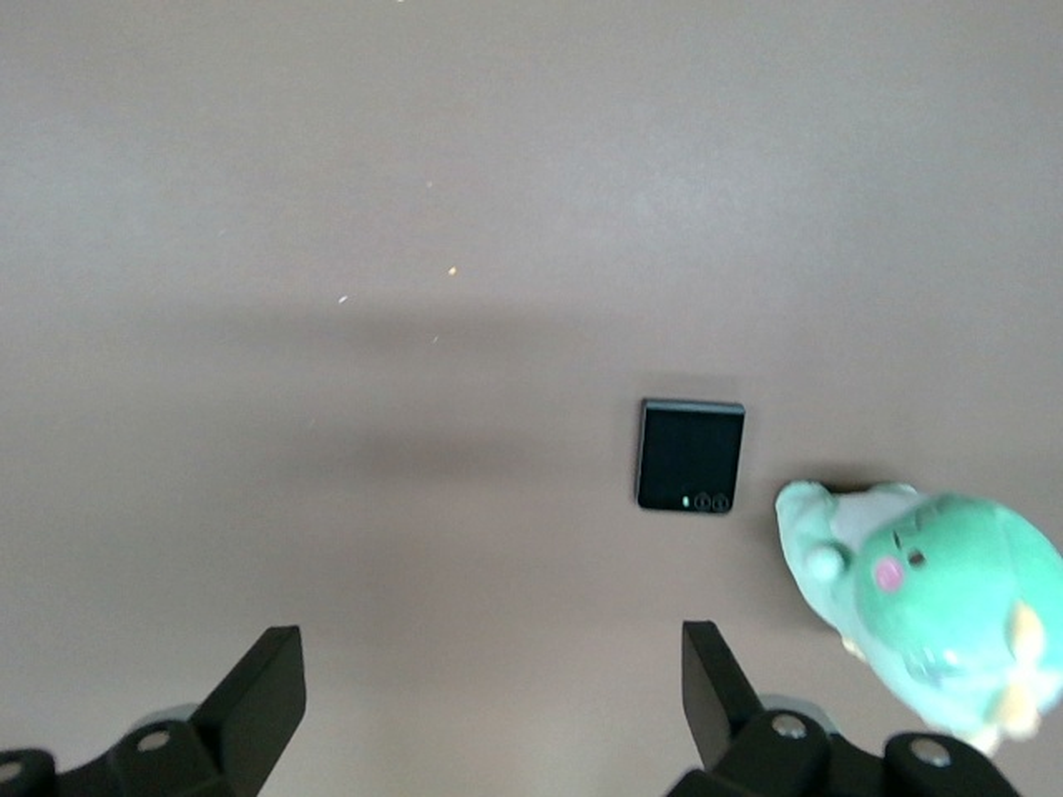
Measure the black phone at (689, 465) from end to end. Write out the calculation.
Real size ≈ 8.3 cm
Edges: (686, 510), (694, 401)
Size in pixels = sqrt((694 - 686)^2 + (510 - 401)^2) = 109 px
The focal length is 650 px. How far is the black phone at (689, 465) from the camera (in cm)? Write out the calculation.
Depth = focal length * real size / size in pixels = 650 * 8.3 / 109 = 49.5 cm
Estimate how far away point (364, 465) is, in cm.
49.0
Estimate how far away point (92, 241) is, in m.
0.463
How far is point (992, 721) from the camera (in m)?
0.315
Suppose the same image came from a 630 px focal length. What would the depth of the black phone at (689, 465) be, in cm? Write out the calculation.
Depth = focal length * real size / size in pixels = 630 * 8.3 / 109 = 48.0 cm
